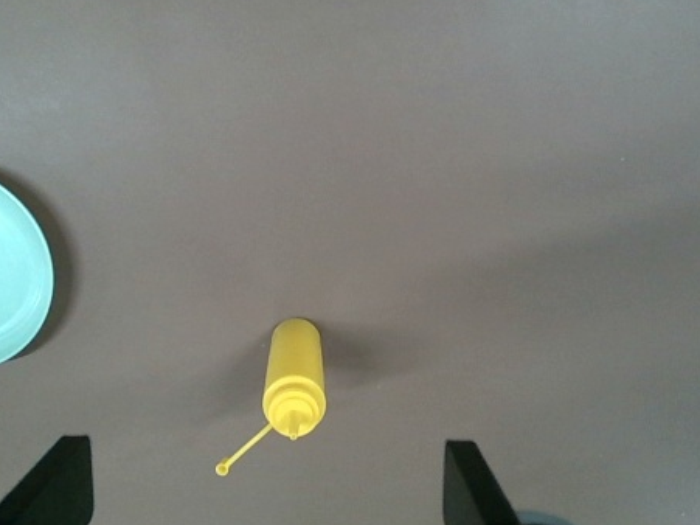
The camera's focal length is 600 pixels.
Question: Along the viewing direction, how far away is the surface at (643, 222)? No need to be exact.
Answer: Around 581 mm.

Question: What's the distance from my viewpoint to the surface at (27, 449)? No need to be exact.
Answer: Around 604 mm.

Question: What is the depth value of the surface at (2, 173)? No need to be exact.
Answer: Around 532 mm.

